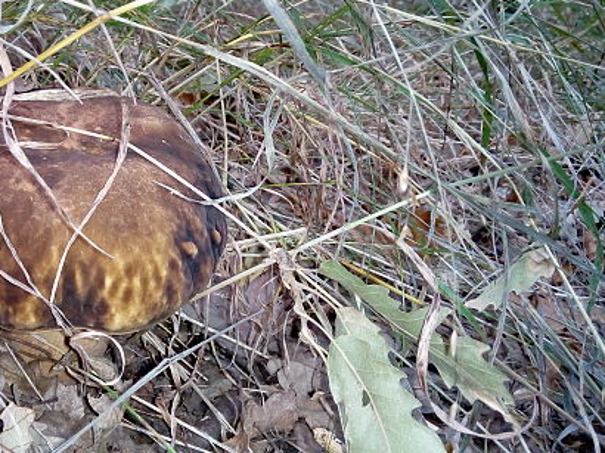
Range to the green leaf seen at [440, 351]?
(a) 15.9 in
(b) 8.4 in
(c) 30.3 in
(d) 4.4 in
(a) 15.9 in
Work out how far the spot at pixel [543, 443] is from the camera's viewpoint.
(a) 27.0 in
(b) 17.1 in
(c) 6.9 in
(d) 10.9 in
(b) 17.1 in
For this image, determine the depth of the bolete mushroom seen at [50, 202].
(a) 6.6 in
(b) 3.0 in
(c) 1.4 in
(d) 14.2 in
(d) 14.2 in
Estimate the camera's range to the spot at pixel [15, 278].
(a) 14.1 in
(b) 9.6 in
(a) 14.1 in
